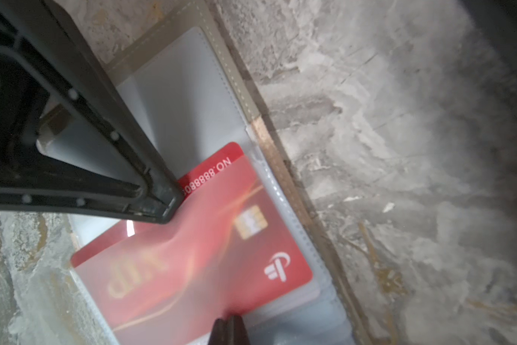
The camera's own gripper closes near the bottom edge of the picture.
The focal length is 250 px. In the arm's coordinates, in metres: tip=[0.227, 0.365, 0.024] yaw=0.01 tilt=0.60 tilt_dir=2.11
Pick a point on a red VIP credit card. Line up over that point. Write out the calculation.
Red VIP credit card: pixel (194, 264)
Where the gripper would land: (231, 317)
Gap right in the picture ≈ -0.012 m
Gap up in the picture ≈ 0.022 m
Picture right, in the arm's axes = (cos(yaw), sin(yaw)) = (cos(0.01), sin(0.01)) = (1.000, 0.010)
Picture up, in the arm's axes = (-sin(yaw), cos(yaw)) = (-0.010, 1.000)
Move = gap right · picture right + gap up · picture up = -0.012 · (1.000, 0.010) + 0.022 · (-0.010, 1.000) = (-0.012, 0.022) m
Target = tip + move = (0.227, 0.365) + (-0.012, 0.022) = (0.215, 0.387) m
Distance to move = √((-0.012)² + 0.022²) = 0.025 m
Lined up before moving (within 0.02 m)? 0.025 ≥ 0.02, so no
